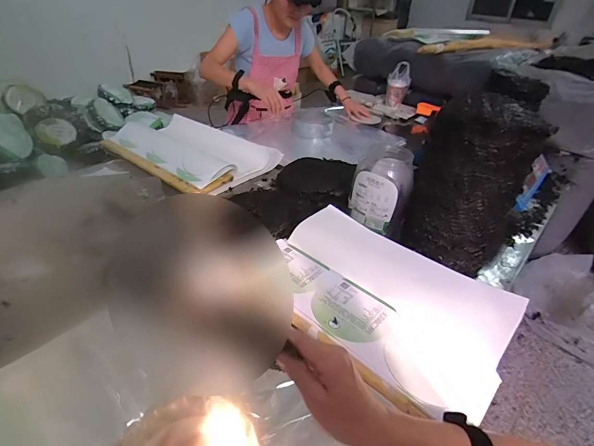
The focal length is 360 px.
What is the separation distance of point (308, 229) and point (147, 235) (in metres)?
0.393

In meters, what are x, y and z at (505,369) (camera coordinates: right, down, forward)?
(0.799, 0.560, 1.360)

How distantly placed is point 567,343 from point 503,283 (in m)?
1.004

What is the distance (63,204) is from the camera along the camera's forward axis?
0.946 m

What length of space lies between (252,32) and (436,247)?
3.717 feet

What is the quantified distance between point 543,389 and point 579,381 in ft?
0.549

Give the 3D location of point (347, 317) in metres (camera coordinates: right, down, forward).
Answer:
(0.091, 0.170, 0.644)

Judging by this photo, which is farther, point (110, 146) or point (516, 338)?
point (516, 338)

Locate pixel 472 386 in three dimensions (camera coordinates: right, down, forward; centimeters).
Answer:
(28.1, 26.1, 56.8)

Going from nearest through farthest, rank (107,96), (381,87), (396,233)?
(396,233) → (107,96) → (381,87)

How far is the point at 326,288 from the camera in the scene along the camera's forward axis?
2.321 feet

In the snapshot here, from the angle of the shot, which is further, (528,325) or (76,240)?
(528,325)

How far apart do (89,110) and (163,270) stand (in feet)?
3.693

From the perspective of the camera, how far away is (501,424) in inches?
47.09

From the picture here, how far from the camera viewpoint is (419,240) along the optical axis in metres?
0.838

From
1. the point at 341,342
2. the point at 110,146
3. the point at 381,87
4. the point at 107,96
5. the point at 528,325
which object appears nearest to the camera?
the point at 341,342

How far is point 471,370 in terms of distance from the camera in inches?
23.41

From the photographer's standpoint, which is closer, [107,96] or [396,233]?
[396,233]

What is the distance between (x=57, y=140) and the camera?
4.946 feet

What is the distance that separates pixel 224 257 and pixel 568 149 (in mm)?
1522

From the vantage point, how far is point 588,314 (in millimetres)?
1510

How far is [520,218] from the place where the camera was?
3.408 feet

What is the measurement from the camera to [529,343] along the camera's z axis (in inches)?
57.73
